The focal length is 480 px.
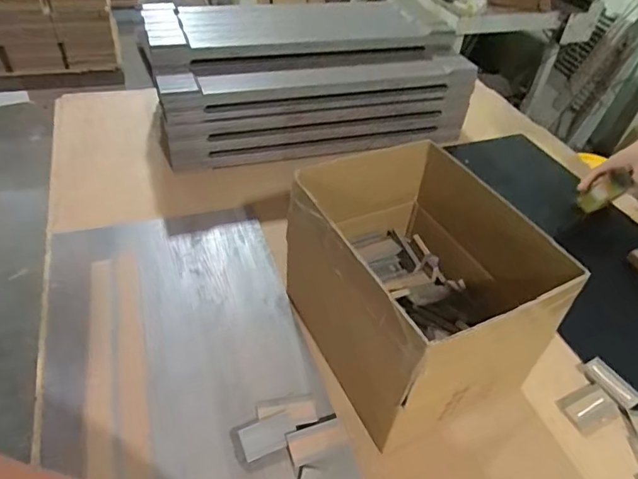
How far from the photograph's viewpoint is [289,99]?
3.319 feet

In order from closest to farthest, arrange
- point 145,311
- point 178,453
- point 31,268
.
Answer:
point 178,453
point 145,311
point 31,268

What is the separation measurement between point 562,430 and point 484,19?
6.678 feet

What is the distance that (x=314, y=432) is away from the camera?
0.623 m

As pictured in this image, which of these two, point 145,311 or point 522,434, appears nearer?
point 522,434

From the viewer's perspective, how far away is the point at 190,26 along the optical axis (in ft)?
3.439

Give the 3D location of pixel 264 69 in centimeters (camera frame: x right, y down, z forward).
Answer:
(-11.7, -36.3, 102.2)

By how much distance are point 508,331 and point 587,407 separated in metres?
0.307

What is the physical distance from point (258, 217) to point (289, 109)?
9.78 inches

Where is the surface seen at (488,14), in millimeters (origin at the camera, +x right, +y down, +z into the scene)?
(781, -1033, 2198)

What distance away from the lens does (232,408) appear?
642mm

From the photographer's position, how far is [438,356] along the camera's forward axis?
479 mm

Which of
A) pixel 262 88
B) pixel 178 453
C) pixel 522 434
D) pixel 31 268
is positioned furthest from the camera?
pixel 31 268

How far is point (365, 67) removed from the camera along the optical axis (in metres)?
1.077

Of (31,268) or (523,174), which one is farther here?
(31,268)

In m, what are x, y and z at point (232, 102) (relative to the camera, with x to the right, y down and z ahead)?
(-0.176, -0.279, 0.972)

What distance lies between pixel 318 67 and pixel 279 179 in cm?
28.2

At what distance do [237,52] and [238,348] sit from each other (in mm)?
637

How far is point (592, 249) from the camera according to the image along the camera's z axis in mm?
1023

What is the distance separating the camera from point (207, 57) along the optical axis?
99.3 centimetres

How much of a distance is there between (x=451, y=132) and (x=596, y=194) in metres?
0.390

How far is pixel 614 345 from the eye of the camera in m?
0.997

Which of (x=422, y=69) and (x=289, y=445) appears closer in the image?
(x=289, y=445)
